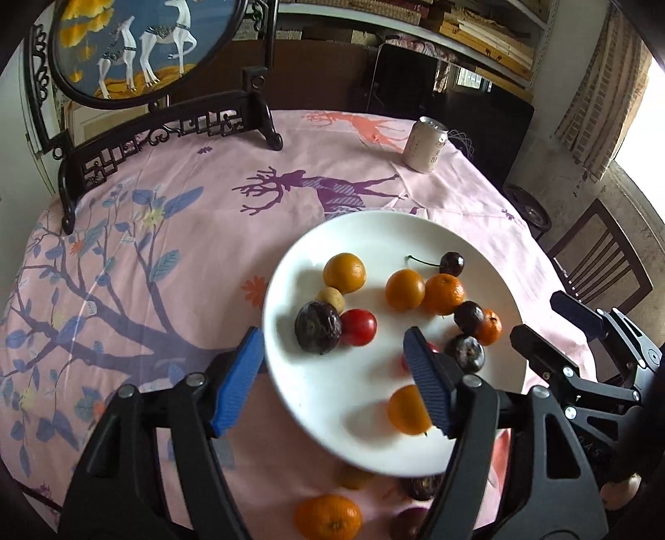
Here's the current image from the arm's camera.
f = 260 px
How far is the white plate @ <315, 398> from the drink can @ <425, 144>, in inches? 15.6 inches.
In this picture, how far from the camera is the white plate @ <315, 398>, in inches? 6.6 inches.
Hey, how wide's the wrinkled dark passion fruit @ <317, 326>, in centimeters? 3.5 centimeters.
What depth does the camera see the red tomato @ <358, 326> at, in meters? 0.188 meters.
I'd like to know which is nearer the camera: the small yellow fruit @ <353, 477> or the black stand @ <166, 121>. The small yellow fruit.
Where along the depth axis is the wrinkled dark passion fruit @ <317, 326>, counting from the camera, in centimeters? 17.8 centimeters.
